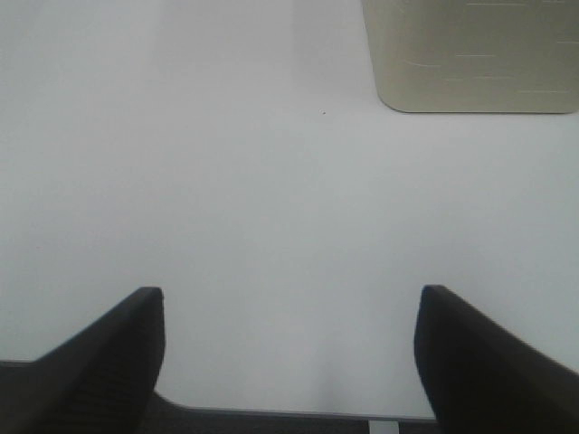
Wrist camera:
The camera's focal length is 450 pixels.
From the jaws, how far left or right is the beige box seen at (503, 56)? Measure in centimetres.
right: 18.7 centimeters

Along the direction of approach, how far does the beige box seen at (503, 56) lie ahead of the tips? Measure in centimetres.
30.0 centimeters

